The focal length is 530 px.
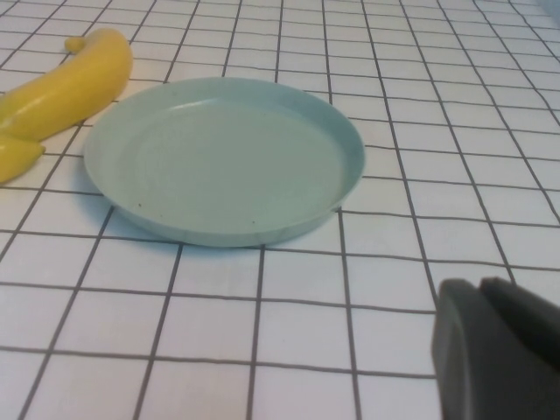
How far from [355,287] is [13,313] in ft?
0.60

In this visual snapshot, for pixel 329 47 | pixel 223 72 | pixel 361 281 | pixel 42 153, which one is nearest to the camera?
pixel 361 281

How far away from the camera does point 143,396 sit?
0.804 ft

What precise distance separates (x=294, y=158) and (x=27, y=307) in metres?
0.20

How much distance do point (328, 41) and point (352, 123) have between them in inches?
7.40

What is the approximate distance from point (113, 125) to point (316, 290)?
0.646 feet

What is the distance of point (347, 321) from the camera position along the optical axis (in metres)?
0.28

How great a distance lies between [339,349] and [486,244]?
0.423 ft

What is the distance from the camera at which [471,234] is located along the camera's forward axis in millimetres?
342

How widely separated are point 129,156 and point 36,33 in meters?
0.24

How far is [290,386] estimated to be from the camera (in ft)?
0.83

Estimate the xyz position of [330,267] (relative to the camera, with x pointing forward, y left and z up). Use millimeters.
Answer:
(312, -31, -27)

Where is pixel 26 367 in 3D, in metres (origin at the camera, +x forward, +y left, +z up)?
(0.252, 0.118, -0.069)

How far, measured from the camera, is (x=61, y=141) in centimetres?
38.9

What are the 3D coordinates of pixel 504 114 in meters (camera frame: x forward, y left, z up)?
(0.459, -0.194, 0.092)

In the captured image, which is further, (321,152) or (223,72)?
(223,72)

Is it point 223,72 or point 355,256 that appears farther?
point 223,72

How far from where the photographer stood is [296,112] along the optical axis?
428 mm

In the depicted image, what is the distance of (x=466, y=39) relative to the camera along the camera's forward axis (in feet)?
1.88

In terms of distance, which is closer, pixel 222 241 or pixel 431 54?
pixel 222 241

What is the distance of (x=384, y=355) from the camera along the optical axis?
0.884 feet

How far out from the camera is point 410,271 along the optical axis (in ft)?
1.03

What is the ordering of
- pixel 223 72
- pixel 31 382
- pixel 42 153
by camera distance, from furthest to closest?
pixel 223 72, pixel 42 153, pixel 31 382
